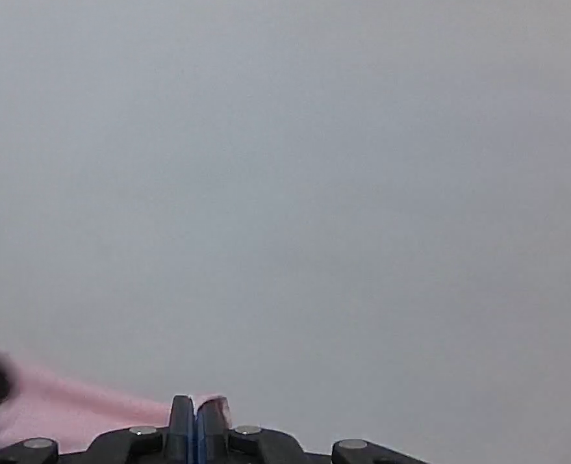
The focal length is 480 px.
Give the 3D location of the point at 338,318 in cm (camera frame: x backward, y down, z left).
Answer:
(-66.1, 11.6, -7.3)

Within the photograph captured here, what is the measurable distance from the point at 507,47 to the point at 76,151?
0.68m

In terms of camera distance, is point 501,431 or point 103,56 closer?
point 501,431

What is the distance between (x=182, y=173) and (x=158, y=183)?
40 mm

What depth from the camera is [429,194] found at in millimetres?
649

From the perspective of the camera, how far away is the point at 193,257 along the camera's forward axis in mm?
693

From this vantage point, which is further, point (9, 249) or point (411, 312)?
point (9, 249)

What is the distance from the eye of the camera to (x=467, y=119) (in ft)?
2.11

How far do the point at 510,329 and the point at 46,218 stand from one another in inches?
28.77

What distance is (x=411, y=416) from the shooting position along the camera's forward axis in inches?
25.12

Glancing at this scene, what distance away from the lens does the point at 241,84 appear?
692 mm

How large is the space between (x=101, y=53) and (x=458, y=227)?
23.91 inches

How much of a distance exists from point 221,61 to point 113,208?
0.28m

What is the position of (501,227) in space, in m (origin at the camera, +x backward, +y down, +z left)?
(-0.631, -0.014, -0.301)

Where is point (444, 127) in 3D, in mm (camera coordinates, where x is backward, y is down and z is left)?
(-648, -148, -224)

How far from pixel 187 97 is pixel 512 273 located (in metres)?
0.53

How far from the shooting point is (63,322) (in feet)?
2.37

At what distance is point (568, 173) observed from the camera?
0.62m

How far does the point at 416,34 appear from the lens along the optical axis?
2.151 feet

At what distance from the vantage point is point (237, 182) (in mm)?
689

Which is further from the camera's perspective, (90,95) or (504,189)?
(90,95)
